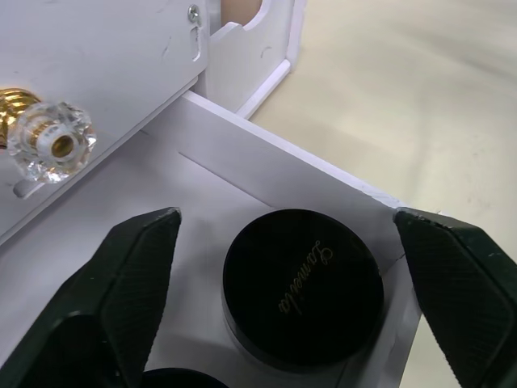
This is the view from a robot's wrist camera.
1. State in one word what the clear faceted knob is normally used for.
Pulling
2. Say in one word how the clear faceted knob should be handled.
Gently
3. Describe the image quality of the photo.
The photo is a little soft and grainy, but the main objects are still clear.
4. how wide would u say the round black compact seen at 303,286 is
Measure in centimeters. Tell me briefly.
About 4.3 cm, judging by the image.
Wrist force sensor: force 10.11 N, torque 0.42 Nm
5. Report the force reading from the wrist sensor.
The wrist sensor reads a force of 10.11 N.
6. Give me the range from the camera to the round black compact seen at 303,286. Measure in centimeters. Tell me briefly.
The round black compact seen at 303,286 sits about 8.5 cm away.
